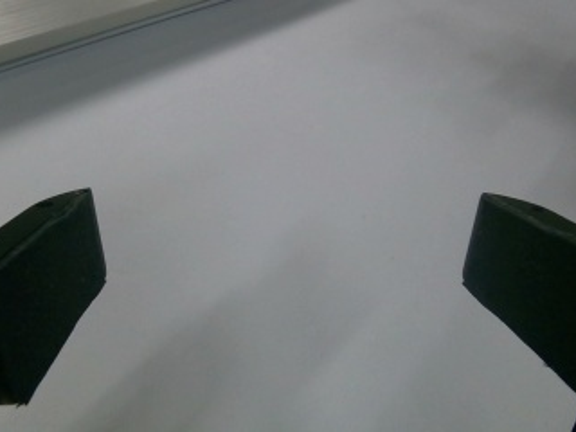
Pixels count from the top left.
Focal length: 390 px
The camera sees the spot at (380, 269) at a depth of eighteen centimetres.
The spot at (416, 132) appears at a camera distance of twenty-four centimetres.
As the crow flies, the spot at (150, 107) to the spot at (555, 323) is twenty centimetres.
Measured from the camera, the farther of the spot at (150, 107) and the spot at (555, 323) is the spot at (150, 107).
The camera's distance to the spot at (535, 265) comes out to seven centimetres.
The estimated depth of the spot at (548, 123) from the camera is twenty-eight centimetres.
